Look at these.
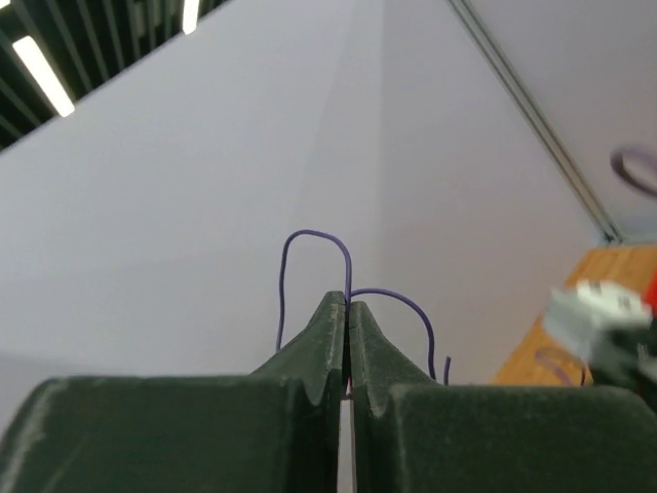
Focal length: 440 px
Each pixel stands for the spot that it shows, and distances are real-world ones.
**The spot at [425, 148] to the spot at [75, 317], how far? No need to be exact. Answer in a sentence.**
The distance is about 28 in.

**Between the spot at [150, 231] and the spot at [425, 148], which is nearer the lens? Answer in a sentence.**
The spot at [150, 231] sits closer.

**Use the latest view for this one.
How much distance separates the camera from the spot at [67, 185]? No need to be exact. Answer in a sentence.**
The depth is 28 in.

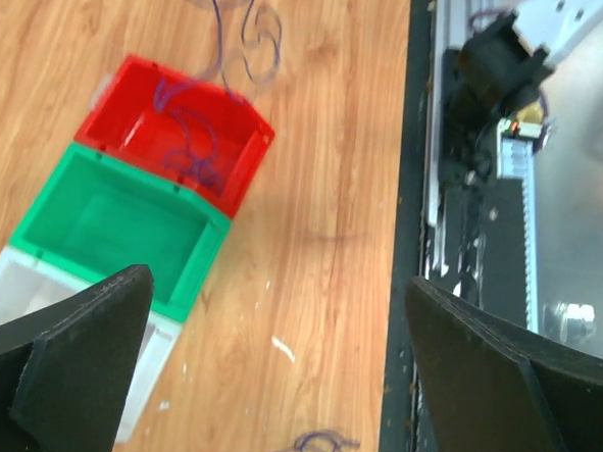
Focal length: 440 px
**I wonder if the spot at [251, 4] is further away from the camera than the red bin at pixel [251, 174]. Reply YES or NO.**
YES

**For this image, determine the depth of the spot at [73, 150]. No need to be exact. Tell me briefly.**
Roughly 17 in.

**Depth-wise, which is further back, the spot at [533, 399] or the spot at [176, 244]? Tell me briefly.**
The spot at [176, 244], by depth.

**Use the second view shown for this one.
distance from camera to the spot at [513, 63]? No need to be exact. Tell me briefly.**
Around 17 in.

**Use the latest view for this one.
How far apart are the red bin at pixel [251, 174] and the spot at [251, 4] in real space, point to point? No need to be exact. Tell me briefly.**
Roughly 10 in in a straight line.

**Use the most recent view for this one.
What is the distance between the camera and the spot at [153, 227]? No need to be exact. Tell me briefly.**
Roughly 20 in.

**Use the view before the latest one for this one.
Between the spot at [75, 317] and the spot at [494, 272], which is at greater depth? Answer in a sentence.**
The spot at [494, 272] is further away.

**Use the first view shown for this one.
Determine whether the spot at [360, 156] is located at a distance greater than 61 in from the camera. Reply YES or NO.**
NO

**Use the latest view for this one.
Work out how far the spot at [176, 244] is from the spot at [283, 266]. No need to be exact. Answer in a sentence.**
It comes to 5 in.

